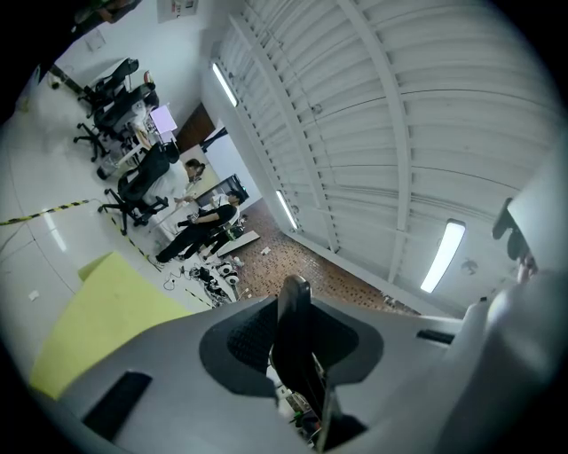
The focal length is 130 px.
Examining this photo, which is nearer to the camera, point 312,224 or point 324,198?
point 324,198

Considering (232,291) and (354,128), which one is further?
(232,291)

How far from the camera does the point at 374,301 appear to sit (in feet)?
6.497

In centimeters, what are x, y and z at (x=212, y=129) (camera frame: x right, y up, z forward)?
(-280.7, 366.3, 401.2)

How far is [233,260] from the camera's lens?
160.75 inches

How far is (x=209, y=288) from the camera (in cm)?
217.3

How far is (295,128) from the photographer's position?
6.003 ft

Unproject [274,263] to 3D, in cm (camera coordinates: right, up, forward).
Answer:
(-35.6, -105.5, 373.0)

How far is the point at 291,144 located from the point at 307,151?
0.480 m

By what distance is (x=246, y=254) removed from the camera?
179.26 inches

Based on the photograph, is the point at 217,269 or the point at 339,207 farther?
the point at 217,269

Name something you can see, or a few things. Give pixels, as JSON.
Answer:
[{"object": "calculator", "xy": [297, 350]}, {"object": "table", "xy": [97, 310]}]

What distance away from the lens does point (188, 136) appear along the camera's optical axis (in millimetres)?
4045

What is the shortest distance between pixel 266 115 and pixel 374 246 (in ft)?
10.886

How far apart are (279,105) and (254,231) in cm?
457.8

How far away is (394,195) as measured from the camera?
1425mm

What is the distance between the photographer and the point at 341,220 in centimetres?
261.5

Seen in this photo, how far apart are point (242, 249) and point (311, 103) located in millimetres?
4691
